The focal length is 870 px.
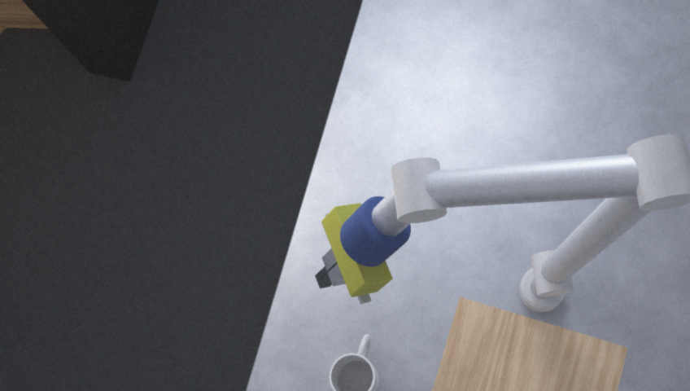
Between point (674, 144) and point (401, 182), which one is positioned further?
point (401, 182)

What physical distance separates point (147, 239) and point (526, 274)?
4.598 ft

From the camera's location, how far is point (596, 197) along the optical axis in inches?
33.38

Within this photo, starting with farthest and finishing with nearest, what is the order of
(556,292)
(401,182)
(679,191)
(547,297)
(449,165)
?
(449,165)
(547,297)
(556,292)
(401,182)
(679,191)

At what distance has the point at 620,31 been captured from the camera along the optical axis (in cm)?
153.0

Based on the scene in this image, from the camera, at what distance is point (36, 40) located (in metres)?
2.72

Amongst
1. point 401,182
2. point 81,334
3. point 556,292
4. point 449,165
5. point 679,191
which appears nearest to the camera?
point 679,191

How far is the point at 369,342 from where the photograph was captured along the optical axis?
1.39 metres

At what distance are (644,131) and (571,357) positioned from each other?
40.5 centimetres

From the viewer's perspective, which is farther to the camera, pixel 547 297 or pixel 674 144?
pixel 547 297

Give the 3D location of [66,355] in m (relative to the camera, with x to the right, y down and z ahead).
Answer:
(-0.782, 0.449, 2.433)

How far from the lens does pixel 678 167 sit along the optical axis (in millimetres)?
797

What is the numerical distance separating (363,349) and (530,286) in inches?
11.32

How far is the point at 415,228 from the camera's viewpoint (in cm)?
147.0

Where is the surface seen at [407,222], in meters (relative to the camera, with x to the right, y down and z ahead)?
(0.069, 0.030, 0.964)

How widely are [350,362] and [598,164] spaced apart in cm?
69.4

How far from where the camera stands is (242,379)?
2.36m

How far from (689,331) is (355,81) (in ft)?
2.29

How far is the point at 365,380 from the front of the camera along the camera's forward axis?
1.41 meters

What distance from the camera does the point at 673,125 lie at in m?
1.47

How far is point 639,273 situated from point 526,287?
0.627 ft

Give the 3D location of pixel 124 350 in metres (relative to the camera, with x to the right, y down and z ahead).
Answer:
(-0.616, 0.433, 2.419)
